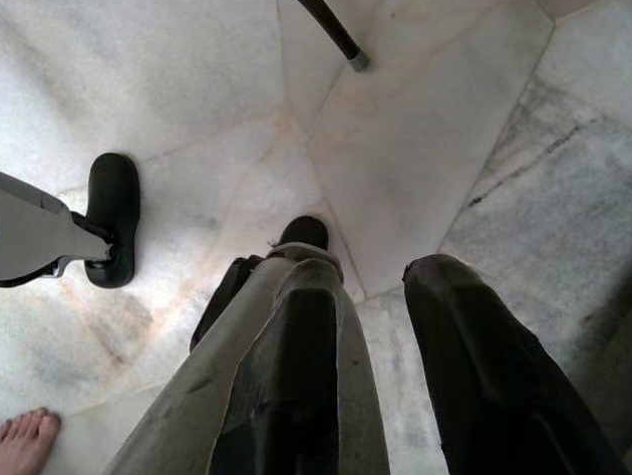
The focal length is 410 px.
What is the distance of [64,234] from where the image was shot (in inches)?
17.72

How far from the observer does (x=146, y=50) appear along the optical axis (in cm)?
56.2

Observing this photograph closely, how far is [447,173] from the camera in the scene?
59.8 cm

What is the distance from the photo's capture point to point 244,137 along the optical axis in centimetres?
58.3

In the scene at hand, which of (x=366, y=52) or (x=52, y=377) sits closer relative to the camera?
(x=366, y=52)

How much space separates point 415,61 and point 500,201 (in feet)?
0.79

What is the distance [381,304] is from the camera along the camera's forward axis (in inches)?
24.45

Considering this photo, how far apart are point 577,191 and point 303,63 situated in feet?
1.48

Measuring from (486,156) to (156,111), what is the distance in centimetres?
48.4

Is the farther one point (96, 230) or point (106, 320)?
point (106, 320)

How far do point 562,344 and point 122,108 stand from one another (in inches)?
29.63

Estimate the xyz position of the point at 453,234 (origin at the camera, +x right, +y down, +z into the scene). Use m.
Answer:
(0.207, -0.005, 0.608)

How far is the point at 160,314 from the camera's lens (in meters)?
0.63

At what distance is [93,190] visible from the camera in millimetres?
581

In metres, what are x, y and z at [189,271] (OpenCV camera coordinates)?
(-0.195, 0.052, 0.620)

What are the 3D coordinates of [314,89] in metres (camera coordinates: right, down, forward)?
(-0.002, -0.212, 0.577)

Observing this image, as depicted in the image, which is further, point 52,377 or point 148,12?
point 52,377

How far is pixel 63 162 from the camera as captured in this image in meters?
0.60

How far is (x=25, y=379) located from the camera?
0.65 meters

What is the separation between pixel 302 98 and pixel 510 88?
304mm

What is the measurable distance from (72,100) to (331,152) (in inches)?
14.81
